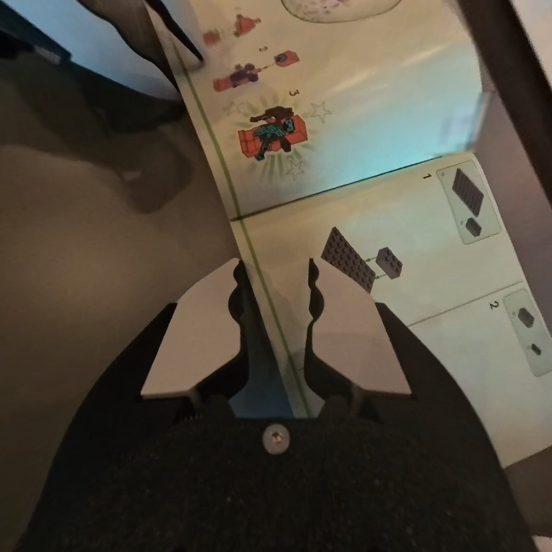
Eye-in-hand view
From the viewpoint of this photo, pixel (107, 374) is 0.066 m away.
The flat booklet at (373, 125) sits 0.139 m from the camera.
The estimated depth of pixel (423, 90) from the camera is 0.140 m.
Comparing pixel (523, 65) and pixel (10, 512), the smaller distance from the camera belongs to pixel (10, 512).
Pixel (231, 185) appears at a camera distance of 0.140 m.
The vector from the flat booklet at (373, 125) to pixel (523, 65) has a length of 0.165 m.
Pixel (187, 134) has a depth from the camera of 0.156 m.
